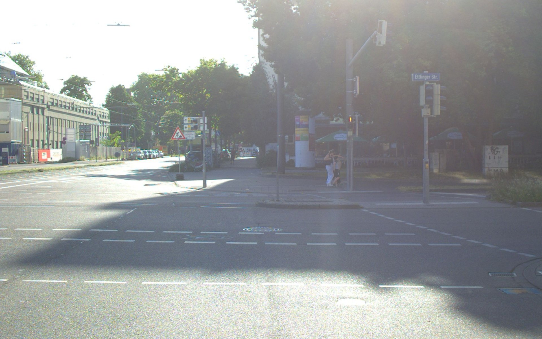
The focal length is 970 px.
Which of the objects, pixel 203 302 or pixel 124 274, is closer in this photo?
pixel 203 302

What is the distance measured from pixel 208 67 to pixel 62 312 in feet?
232

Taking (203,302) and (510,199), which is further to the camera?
(510,199)

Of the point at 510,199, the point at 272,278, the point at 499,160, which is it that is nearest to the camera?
the point at 272,278

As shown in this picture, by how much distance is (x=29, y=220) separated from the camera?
20.3 metres

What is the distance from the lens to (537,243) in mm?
16739

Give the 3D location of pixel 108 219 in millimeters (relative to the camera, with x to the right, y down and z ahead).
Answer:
(-3462, 1141, 20834)

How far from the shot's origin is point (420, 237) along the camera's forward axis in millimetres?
17678

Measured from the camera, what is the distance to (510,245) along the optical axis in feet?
53.8

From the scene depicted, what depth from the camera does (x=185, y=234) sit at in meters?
17.9

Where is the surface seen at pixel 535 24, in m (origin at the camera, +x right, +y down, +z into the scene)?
(11.50, -6.07, 41.83)

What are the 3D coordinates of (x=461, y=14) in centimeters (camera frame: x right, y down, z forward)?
(850, -666, 4270)

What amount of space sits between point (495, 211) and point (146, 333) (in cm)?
1630

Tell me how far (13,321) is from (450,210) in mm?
16164

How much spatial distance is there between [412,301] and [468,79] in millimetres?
33080

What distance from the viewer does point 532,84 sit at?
43212 millimetres

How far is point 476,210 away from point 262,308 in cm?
1451

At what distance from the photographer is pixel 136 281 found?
11.7 metres

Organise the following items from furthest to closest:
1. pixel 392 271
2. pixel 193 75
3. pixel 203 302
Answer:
1. pixel 193 75
2. pixel 392 271
3. pixel 203 302

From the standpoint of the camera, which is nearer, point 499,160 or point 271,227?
point 271,227

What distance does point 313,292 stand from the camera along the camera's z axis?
430 inches

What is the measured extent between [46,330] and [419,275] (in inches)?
227

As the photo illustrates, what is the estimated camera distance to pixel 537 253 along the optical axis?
50.4 feet
